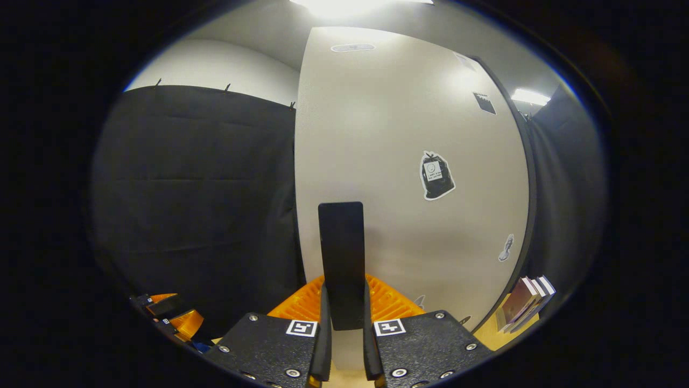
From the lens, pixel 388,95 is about 16.6 centimetres away.
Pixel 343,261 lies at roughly 12.2 centimetres from the camera.
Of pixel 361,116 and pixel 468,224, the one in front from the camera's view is pixel 468,224.
